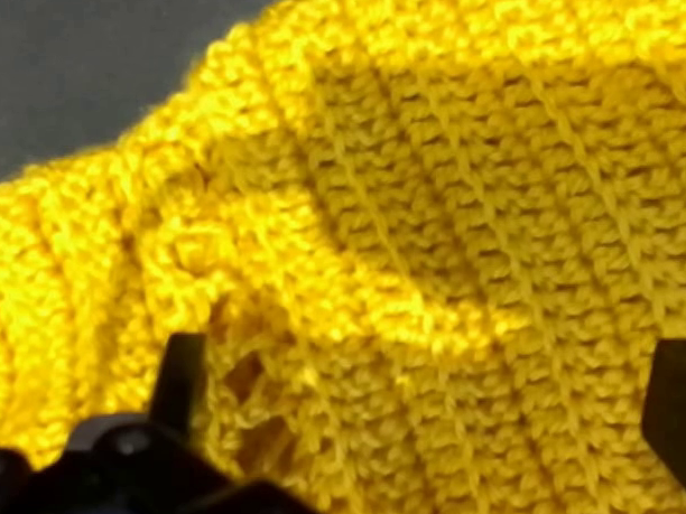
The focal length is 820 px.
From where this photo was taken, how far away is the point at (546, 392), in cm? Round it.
19 cm.

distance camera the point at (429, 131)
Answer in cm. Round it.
20 cm.

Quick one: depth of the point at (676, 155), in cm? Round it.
19 cm.

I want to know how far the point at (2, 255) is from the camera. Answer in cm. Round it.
21 cm.

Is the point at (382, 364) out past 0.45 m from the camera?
No.

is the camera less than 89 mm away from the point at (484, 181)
No.

